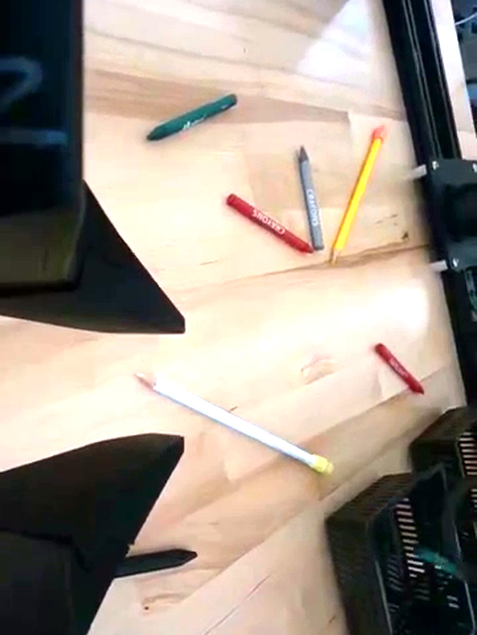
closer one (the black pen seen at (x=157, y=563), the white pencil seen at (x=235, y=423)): the black pen
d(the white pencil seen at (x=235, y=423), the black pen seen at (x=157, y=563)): 3.8 in
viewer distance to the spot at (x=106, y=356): 9.6 in
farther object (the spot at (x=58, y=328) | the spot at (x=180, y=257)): the spot at (x=180, y=257)
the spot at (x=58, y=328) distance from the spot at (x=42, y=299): 6.9 in
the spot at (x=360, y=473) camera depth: 14.5 in
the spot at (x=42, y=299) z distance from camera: 2.6 in
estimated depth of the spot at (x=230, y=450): 11.2 in
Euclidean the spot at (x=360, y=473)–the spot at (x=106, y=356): 9.8 in
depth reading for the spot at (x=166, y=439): 3.9 in
